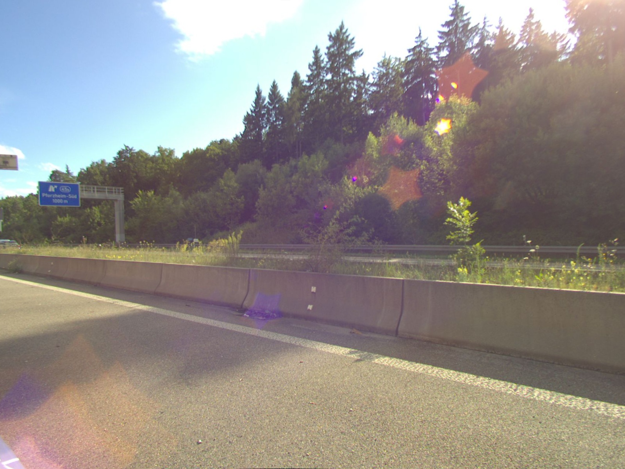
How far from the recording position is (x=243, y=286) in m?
8.27

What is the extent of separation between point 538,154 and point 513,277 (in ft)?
66.6

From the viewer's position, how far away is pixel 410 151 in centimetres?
2868

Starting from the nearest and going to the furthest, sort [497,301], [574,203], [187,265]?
[497,301] < [187,265] < [574,203]

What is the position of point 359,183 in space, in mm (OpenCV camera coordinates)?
(3795, -4089, 32525)

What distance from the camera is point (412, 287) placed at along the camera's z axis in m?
5.93

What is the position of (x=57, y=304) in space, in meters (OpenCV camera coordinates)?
(-6.00, 1.61, 8.82)

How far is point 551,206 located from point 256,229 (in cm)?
2715

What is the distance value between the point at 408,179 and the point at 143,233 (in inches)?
1607

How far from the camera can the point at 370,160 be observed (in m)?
35.1

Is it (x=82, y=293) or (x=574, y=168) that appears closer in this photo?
(x=82, y=293)

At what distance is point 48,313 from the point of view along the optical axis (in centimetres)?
794

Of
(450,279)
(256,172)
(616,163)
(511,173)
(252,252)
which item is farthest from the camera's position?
(256,172)

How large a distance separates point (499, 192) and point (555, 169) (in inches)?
196

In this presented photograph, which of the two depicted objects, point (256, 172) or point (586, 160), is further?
point (256, 172)

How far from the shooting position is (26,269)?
58.0 ft

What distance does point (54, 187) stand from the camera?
4786 centimetres

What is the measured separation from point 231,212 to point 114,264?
3245 cm

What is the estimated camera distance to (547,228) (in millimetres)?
24759

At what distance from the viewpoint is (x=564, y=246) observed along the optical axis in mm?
23341

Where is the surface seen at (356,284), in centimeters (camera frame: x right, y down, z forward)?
(73, 81, 656)

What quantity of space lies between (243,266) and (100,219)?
6395cm

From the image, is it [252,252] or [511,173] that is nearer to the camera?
[252,252]
